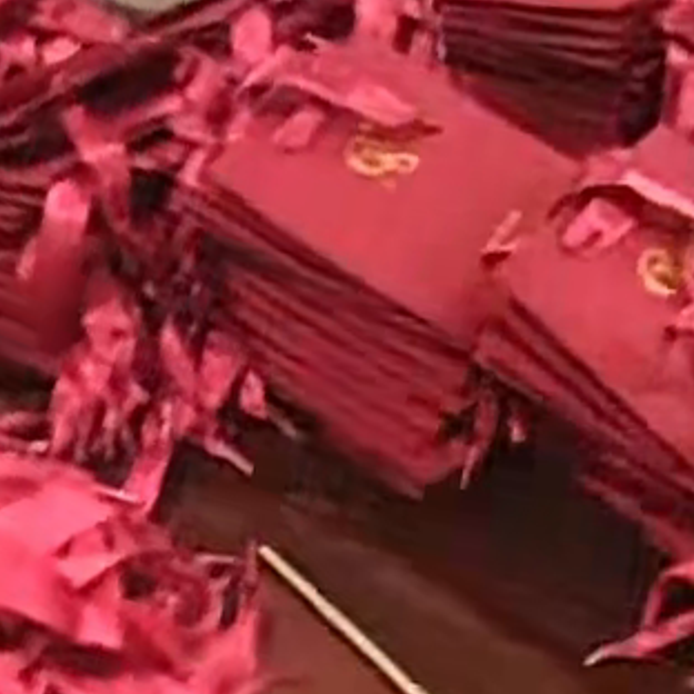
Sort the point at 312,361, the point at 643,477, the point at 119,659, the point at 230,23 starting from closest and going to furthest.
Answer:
1. the point at 119,659
2. the point at 643,477
3. the point at 312,361
4. the point at 230,23

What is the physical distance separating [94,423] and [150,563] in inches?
5.08

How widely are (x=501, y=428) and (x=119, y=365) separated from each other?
0.584 ft

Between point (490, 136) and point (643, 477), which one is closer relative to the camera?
point (643, 477)

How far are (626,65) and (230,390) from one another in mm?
289

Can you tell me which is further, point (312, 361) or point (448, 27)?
point (448, 27)

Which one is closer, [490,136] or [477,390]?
[477,390]

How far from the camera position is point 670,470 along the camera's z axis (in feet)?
1.895

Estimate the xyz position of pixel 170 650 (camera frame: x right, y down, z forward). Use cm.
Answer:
(-6.4, 11.0, 52.4)

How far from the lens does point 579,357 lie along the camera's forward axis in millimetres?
578

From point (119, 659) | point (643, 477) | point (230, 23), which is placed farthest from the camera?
point (230, 23)

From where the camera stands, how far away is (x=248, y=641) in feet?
1.859

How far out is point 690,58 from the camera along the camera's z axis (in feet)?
2.515

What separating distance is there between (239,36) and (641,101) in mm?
223

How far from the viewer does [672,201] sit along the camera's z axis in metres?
0.622

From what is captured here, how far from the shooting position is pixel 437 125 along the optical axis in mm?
686

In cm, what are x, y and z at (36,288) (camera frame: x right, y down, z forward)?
(-15.1, -2.9, 70.0)

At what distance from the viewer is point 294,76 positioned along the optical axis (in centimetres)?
67.1

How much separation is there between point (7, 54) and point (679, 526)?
457 mm

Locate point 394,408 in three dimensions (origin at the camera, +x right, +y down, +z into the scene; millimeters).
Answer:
(21, 27, 644)

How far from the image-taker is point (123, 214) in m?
0.680

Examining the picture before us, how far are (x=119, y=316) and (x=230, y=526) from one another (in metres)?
0.110

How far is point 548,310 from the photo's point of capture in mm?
581
